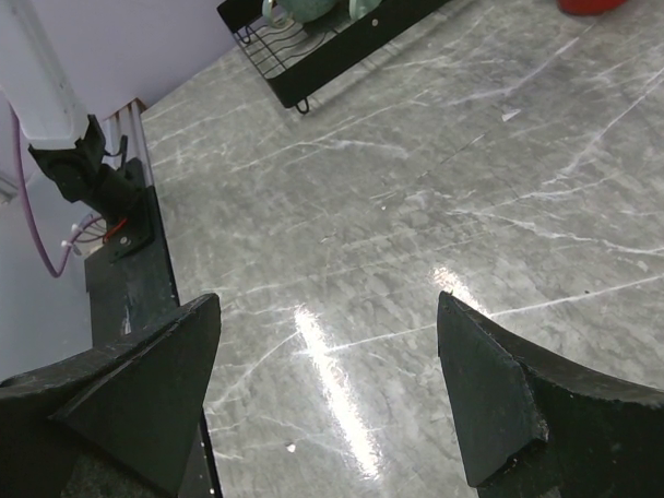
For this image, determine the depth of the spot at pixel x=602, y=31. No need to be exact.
About 450 mm
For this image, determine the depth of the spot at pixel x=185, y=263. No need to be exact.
About 533 mm
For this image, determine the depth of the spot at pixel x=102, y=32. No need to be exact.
About 730 mm
